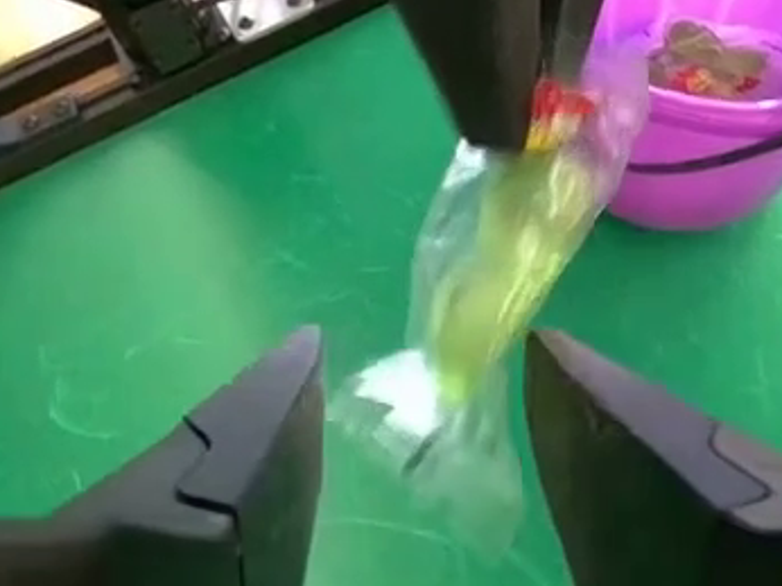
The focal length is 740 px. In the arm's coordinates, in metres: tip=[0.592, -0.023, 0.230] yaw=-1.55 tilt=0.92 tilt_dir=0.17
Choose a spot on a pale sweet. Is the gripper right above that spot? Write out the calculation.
Pale sweet: pixel (502, 272)
Going straight down, the gripper lands at: (508, 569)
Error right in the picture ≈ 0.010 m
Error up in the picture ≈ 0.015 m
Picture right, in the arm's axes = (cos(yaw), sin(yaw)) = (cos(-1.55), sin(-1.55)) = (0.021, -1.000)
Picture up, in the arm's axes = (-sin(yaw), cos(yaw)) = (1.000, 0.021)
Move = error right × picture right + error up × picture up = 0.010 × (0.021, -1.000) + 0.015 × (1.000, 0.021) = (0.015, -0.010) m
New position = tip + move = (0.592, -0.023) + (0.015, -0.010) = (0.607, -0.033) m
Length of the move = √(0.015² + (-0.010)²) = 0.018 m
Lined up (within 0.02 m)? 0.018 < 0.02, so yes
